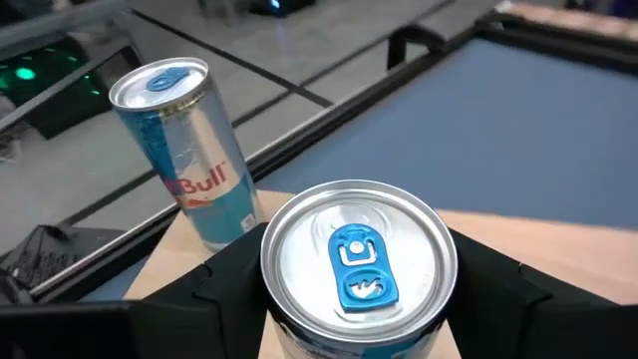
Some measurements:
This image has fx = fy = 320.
Tell me if the surface at x=74, y=103 is beyond 400cm from the camera.
no
depth from camera for the surface at x=26, y=169
Round it.
185cm
Order the surface at x=379, y=29 and the surface at x=491, y=193 by distance to the camera: which is closest?
the surface at x=491, y=193
is the camera less than 200cm away from the surface at x=124, y=201
yes
Could you tell me how far apart the surface at x=379, y=29 and the surface at x=320, y=71 really are? Round it.
68cm
Give the depth of the surface at x=268, y=21 relative to the camera. Round it.
275cm
Estimate depth: the surface at x=320, y=71. Round it.
204cm
Judging from the image, how far is the surface at x=124, y=201 from the surface at x=491, y=193? Round it.
166cm
